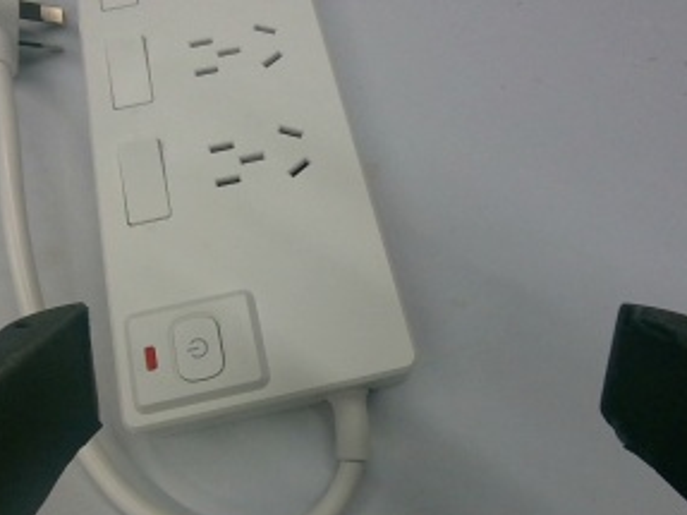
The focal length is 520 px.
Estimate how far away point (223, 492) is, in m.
0.162
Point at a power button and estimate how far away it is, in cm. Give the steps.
Pixel: (195, 348)
Edge pixels: (193, 316), (203, 380)
Apparent size = √((203 − 193)² + (380 − 316)²) = 65 px
Actual size ≈ 1.9 cm
Distance from the camera = focal length × actual size ÷ apparent size = 520 × 1.9 ÷ 65 = 15.2 cm
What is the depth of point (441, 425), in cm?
16.6
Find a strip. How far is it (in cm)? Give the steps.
Pixel: (250, 216)
Edge pixels: (104, 243), (373, 214)
Apparent size = √((373 − 104)² + (243 − 214)²) = 271 px
Actual size ≈ 8.4 cm
Distance from the camera = focal length × actual size ÷ apparent size = 520 × 8.4 ÷ 271 = 16.1 cm
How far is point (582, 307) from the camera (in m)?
0.176
